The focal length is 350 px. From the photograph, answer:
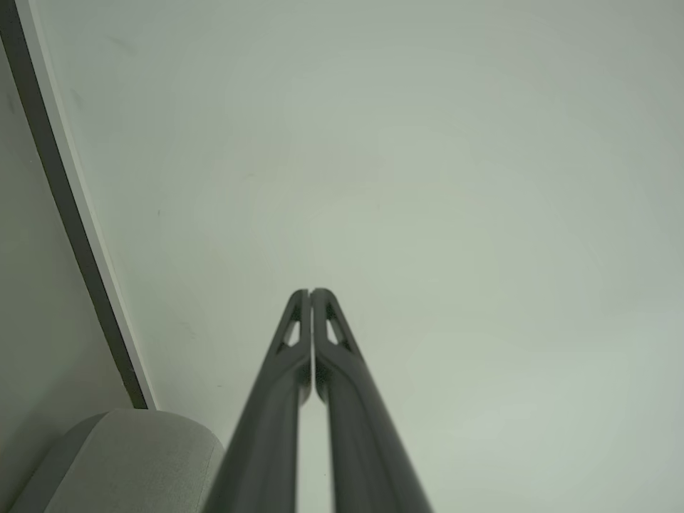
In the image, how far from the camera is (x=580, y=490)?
1148 millimetres

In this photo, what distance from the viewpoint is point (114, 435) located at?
56.2 centimetres

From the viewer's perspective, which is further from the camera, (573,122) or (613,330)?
(613,330)

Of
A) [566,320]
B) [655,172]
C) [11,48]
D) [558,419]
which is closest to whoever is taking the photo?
[11,48]

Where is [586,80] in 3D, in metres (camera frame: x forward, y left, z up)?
(0.570, -0.374, 0.271)

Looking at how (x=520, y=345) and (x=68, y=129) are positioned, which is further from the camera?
(x=520, y=345)

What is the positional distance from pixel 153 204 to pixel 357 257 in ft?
1.315

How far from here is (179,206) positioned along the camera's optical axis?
622 mm

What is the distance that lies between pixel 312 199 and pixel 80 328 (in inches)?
22.20

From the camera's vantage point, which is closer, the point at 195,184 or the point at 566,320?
the point at 195,184

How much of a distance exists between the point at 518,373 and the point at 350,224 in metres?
0.569

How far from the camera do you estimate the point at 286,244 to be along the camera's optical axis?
2.208ft

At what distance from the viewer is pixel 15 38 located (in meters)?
0.469

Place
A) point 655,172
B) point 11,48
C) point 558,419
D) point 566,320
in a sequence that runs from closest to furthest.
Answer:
point 11,48 < point 655,172 < point 566,320 < point 558,419

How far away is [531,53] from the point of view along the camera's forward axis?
55.1cm

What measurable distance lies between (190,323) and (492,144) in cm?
69.3

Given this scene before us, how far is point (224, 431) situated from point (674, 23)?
4.045 ft

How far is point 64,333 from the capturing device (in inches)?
24.39

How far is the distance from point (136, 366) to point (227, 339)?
0.825ft

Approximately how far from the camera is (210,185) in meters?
0.608

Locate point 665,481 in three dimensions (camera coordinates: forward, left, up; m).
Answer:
(1.145, -1.058, -0.733)

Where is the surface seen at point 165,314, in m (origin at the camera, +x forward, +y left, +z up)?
(0.736, 0.394, -0.130)

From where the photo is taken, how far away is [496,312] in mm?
775
